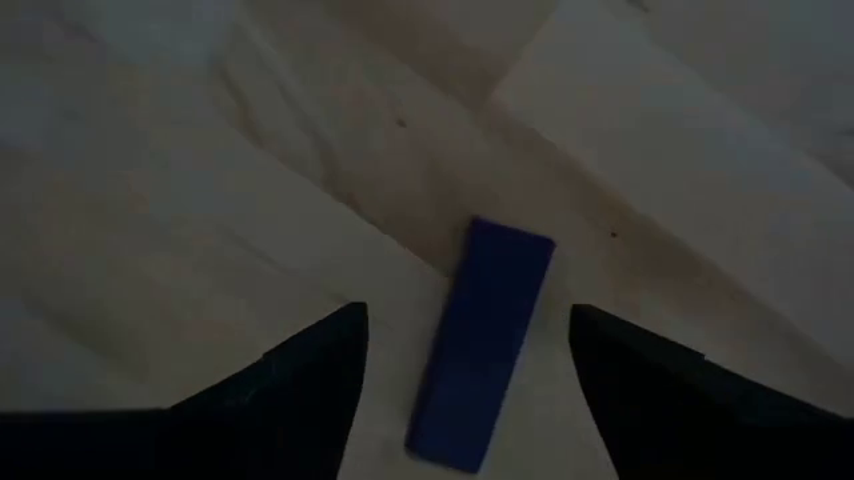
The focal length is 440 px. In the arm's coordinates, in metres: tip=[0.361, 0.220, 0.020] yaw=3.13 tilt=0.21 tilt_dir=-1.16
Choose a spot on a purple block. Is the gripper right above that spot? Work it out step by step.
Purple block: at (482, 339)
Spot straight below the gripper: (472, 287)
Gap right in the picture ≈ 0.004 m
Gap up in the picture ≈ -0.016 m
Picture right, in the arm's axes = (cos(yaw), sin(yaw)) = (cos(3.13), sin(3.13)) = (-1.000, 0.012)
Picture up, in the arm's axes = (-sin(yaw), cos(yaw)) = (-0.012, -1.000)
Move = gap right × picture right + gap up × picture up = 0.004 × (-1.000, 0.012) + (-0.016) × (-0.012, -1.000) = (-0.004, 0.016) m
Target = tip + move = (0.361, 0.220) + (-0.004, 0.016) = (0.357, 0.236) m
Distance to move = √((-0.004)² + 0.016²) = 0.016 m
Lined up (within 0.02 m)? 0.016 < 0.02, so yes
